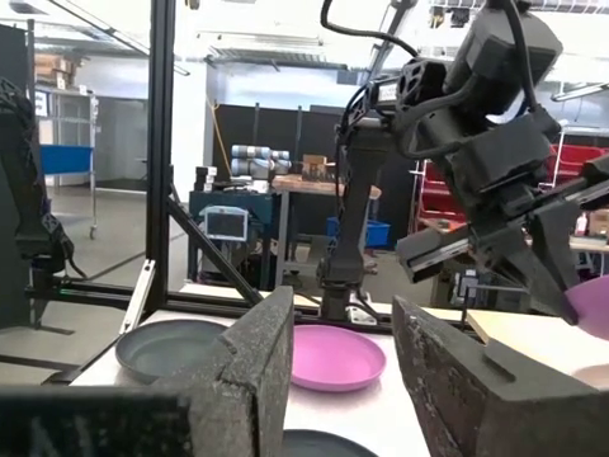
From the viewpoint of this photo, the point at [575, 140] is 169.1 inches away.
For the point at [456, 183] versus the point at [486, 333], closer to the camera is the point at [456, 183].
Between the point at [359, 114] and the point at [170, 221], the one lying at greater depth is the point at [170, 221].
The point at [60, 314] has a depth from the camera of 103.9 inches.
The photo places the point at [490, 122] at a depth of 13.2 inches.
